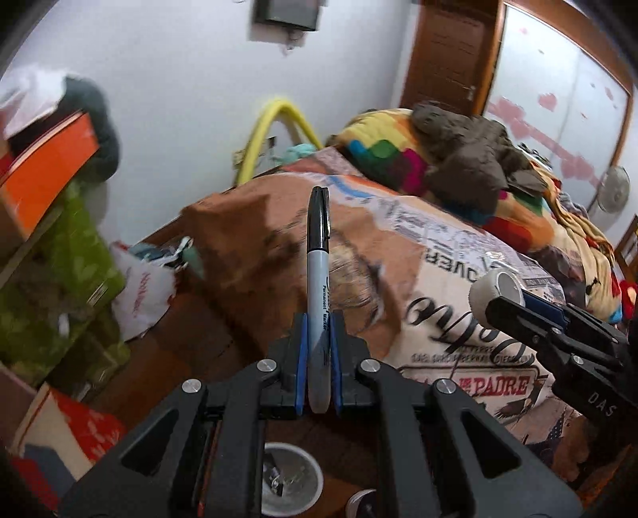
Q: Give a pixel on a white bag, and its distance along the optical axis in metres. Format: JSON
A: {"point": [139, 290], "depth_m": 0.632}
